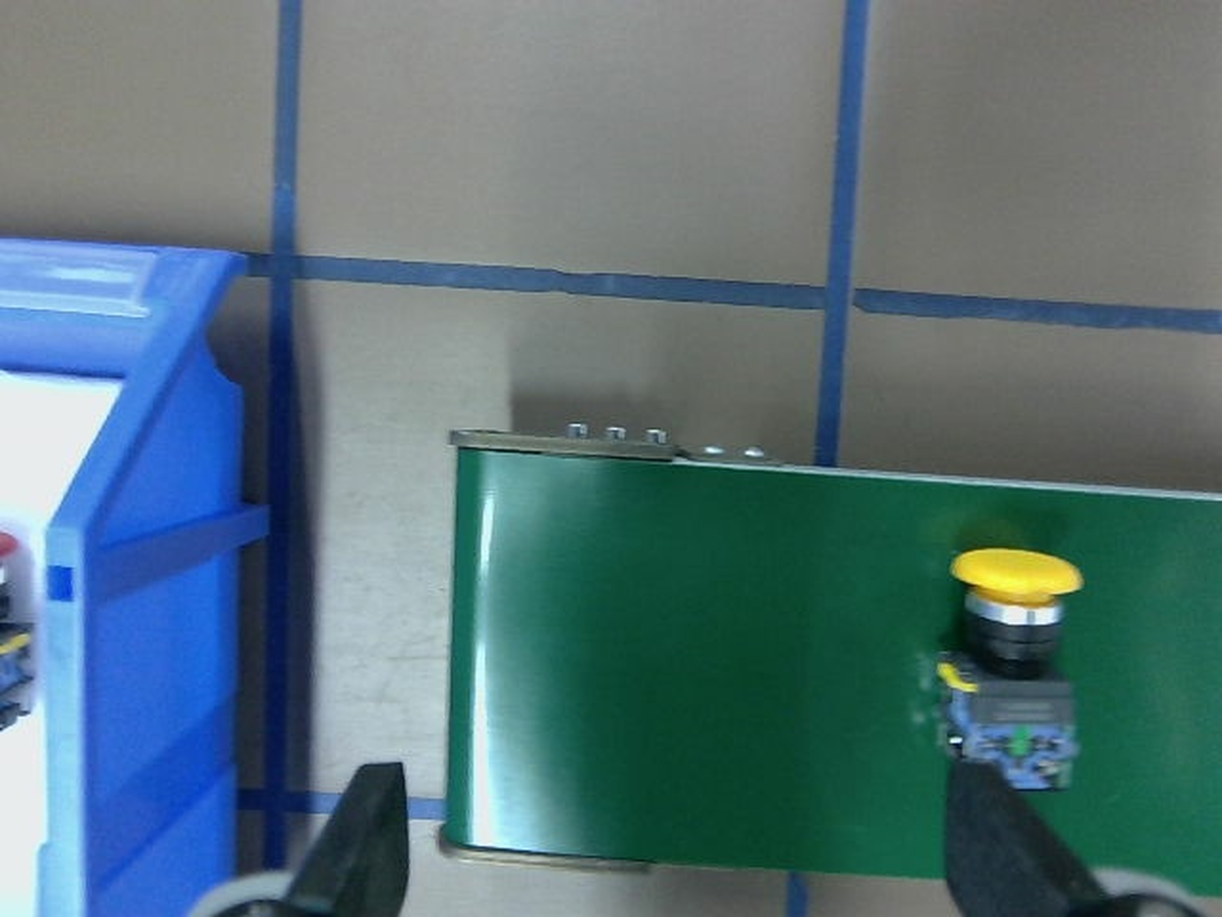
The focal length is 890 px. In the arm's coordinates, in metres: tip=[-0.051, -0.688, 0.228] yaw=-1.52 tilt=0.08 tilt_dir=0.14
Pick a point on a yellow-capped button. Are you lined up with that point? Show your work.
Yellow-capped button: pixel (1024, 577)
Where the gripper would land: (657, 603)
Offset right in the image ≈ 0.126 m
Offset up in the image ≈ 0.010 m
Image right, in the arm's axes = (cos(yaw), sin(yaw)) = (cos(-1.52), sin(-1.52)) = (0.051, -0.999)
Image up, in the arm's axes = (-sin(yaw), cos(yaw)) = (0.999, 0.051)
Move = offset right × image right + offset up × image up = 0.126 × (0.051, -0.999) + 0.010 × (0.999, 0.051) = (0.016, -0.125) m
Goal = tip + move = (-0.051, -0.688) + (0.016, -0.125) = (-0.035, -0.813) m
Length of the move = √(0.016² + (-0.125)²) = 0.126 m
Lined up (within 0.02 m)? 0.126 ≥ 0.02, so no
